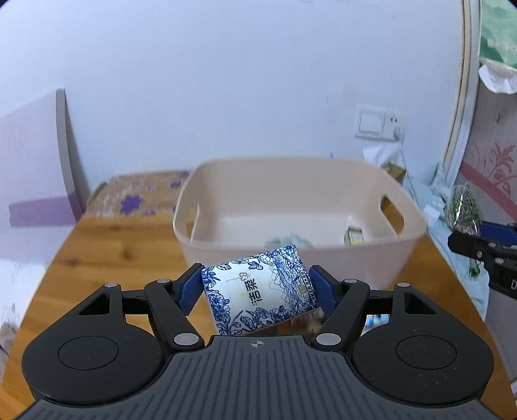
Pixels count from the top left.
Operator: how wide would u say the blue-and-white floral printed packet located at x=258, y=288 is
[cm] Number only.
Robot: 5.8
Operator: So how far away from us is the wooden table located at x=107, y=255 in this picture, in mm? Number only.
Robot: 351
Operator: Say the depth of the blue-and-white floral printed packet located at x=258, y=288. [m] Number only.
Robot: 0.130
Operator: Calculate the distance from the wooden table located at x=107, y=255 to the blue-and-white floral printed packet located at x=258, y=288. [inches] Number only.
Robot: 13.5
